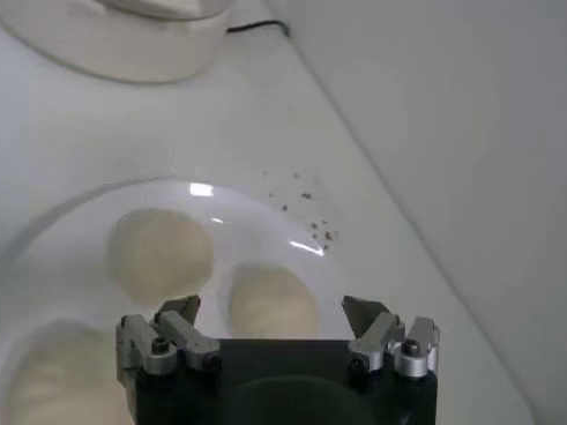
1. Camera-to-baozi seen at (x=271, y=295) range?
It's roughly 0.354 m from the lens.
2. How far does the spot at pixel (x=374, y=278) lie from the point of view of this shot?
Roughly 0.429 m from the viewpoint.
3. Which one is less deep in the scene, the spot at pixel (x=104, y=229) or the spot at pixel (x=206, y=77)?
The spot at pixel (x=104, y=229).
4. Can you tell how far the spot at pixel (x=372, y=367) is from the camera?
It's about 0.150 m away.
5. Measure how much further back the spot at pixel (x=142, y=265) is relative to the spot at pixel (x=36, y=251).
0.046 m behind.
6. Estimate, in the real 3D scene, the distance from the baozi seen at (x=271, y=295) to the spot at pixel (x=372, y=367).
Straight line: 0.210 m.
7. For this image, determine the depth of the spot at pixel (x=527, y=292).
Close to 0.429 m.
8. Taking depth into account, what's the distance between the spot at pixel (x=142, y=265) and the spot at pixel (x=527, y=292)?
My estimate is 0.403 m.
